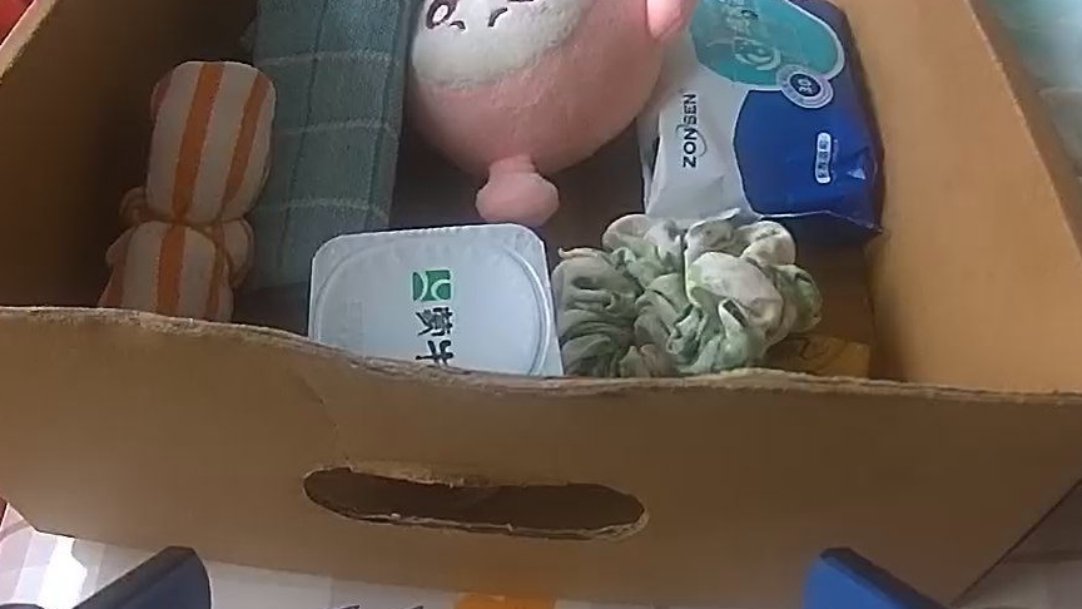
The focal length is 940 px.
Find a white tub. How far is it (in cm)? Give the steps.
Position in the image: (431, 305)
Endpoints: (308, 300), (556, 300)
Size in the image = 556 - 308 = 248 px
Real size ≈ 6.0 cm
Distance = focal length × real size / size in the image = 940 × 6.0 / 248 = 22.7 cm
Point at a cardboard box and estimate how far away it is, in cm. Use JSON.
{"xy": [500, 449], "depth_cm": 18.1}
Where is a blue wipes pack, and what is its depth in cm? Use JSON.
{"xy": [775, 110], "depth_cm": 31.7}
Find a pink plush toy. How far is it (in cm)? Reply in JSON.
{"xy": [537, 60], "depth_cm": 29.5}
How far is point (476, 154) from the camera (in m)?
0.31
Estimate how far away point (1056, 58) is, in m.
0.29
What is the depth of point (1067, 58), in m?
0.28
